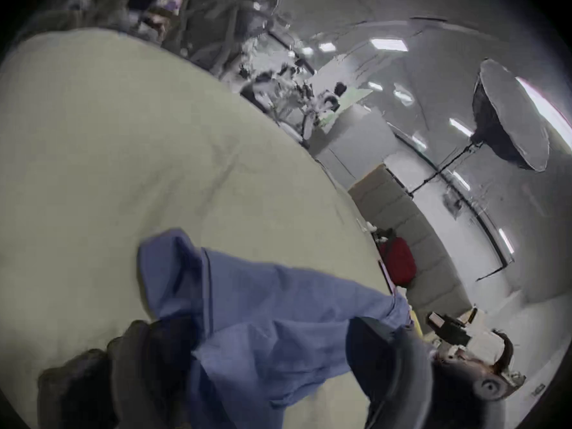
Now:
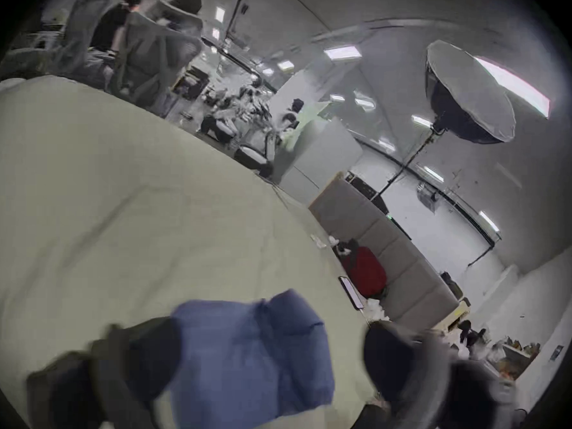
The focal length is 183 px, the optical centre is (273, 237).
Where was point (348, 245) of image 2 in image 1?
[385, 233]
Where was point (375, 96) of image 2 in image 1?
[414, 92]
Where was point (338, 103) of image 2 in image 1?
[377, 93]
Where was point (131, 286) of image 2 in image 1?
[270, 237]
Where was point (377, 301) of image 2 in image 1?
[404, 290]
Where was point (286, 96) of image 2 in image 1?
[325, 78]
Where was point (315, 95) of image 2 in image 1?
[355, 81]
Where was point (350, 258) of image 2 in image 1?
[386, 245]
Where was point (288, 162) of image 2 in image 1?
[324, 144]
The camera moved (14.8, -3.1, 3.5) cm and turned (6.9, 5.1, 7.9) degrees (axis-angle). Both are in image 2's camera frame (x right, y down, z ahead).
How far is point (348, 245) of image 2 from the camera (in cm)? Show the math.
In image 1: (385, 233)
Lens distortion: too large to triangulate
Depth ≈ 88.0 cm
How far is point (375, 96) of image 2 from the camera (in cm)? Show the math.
In image 1: (414, 92)
Lens distortion: too large to triangulate
Depth ≈ 491.9 cm
